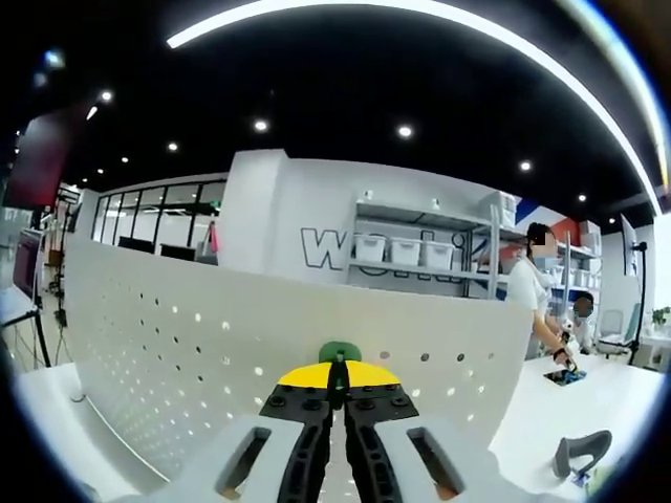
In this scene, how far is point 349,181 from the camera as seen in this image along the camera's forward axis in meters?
2.643

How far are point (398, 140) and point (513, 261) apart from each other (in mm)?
2165

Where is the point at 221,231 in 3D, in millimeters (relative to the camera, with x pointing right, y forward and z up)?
(-1428, 2429, 343)

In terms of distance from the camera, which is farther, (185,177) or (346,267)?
(185,177)

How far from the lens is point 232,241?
2.408m

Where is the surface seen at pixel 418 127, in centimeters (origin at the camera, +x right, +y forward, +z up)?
(96.2, 220.0, 158.6)

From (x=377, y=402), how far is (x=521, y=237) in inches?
117.85

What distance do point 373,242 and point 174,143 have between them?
10.322ft

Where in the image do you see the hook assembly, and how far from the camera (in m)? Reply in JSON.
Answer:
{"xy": [339, 351], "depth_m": 0.122}

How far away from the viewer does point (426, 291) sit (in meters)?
2.426

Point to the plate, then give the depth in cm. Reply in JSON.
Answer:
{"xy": [210, 355], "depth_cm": 12.8}

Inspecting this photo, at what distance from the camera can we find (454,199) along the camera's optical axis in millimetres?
2557

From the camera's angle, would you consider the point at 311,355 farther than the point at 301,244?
No

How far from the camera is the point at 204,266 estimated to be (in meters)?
0.133

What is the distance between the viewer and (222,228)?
7.972 feet

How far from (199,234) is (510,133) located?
186.53 inches

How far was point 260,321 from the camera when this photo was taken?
127 millimetres

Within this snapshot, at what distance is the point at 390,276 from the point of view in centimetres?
247.7

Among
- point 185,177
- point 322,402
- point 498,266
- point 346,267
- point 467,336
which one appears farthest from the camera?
point 185,177
